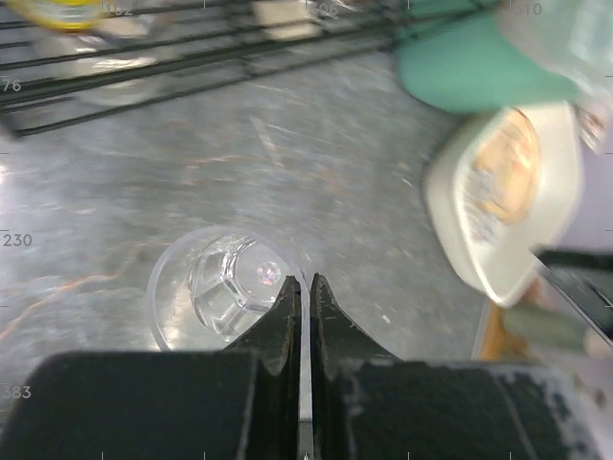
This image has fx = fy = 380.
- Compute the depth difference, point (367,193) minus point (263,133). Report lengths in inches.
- 3.8 inches.
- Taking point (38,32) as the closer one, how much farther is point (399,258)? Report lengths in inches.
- 10.7 inches.
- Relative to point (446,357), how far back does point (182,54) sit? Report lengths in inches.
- 12.5 inches.
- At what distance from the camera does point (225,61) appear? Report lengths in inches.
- 14.8 inches.
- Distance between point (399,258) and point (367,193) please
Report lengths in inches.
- 4.7 inches.
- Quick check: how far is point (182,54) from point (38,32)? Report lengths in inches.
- 4.3 inches.
